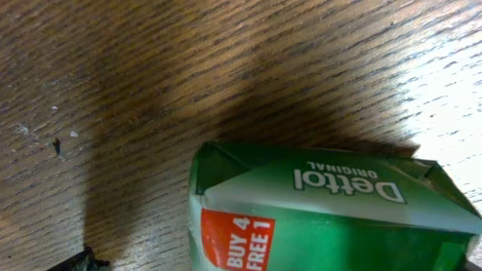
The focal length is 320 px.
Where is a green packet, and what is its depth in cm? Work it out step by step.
Location: (334, 232)
Opposite edges: (190, 235), (474, 235)
Apparent span = 474 - 190 = 284 px
True span ≈ 5.2 cm
Depth = focal length * true span / apparent span = 320 * 5.2 / 284 = 5.9 cm
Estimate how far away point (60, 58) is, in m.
0.066
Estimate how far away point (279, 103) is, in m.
0.071
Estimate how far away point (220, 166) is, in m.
0.062
